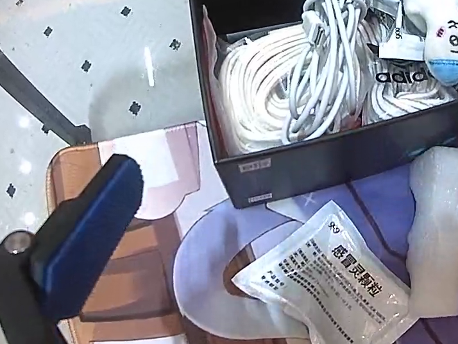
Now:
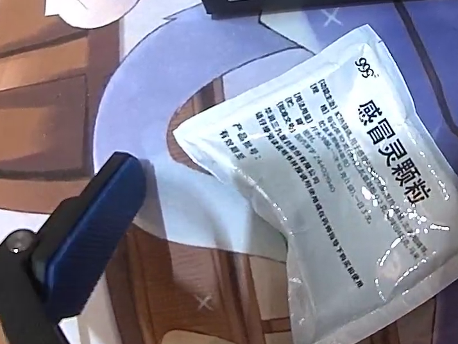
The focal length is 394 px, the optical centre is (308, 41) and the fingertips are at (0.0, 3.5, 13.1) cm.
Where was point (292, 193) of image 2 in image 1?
[307, 302]
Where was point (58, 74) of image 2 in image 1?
[137, 250]
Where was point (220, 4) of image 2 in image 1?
[244, 204]
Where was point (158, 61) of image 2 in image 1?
[207, 238]
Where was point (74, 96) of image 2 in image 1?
[152, 264]
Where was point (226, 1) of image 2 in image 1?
[248, 203]
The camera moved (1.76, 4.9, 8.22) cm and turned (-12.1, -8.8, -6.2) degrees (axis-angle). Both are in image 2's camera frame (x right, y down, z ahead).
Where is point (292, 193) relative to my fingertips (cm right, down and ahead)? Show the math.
Same point in image 1: (307, 302)
Lens distortion: too large to triangulate
Estimated depth ≈ 9.2 cm
Right of the camera = (x − centre x) × depth / focal length = (292 − 308) × 9.2 / 394 = -0.4 cm
Down from the camera = (y − centre y) × depth / focal length = (193 − 41) × 9.2 / 394 = 3.5 cm
From the fingertips = (right, down, depth) − fingertips = (-0.4, 3.5, 9.2) − (0.0, 3.5, 13.1) = (-0.4, 0.0, -3.9) cm
Would the fingertips close on that exact spot? maybe
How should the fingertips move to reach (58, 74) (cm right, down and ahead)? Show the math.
Same point in image 1: (137, 250)
Lens distortion: large, but it mostly cancels out here
Without the rotation = (137, 250) rotated by (12.1, 8.8, 6.2) degrees = (200, 131)
Disparity in x = 200 − 58 = 142 px
Pixels from centre = 200 − 308 = -108 px
Depth = (focal length × move right − pixels from centre × move ahead) / disparity = (394 × 1.76 − (-108) × 8.22) / 142 = (693.44 − (-887.76)) / 142 = 1581.2 / 142 = 11.1 cm
Right of the camera ≈ -8.3 cm
Down from the camera ≈ 1.1 cm
From the fingertips = (right, down, depth) − fingertips = (-8.3, 1.1, 11.1) − (0.0, 3.5, 13.1) = (-8.3, -2.4, -2.0) cm
Would the fingertips close on that exact spot? no
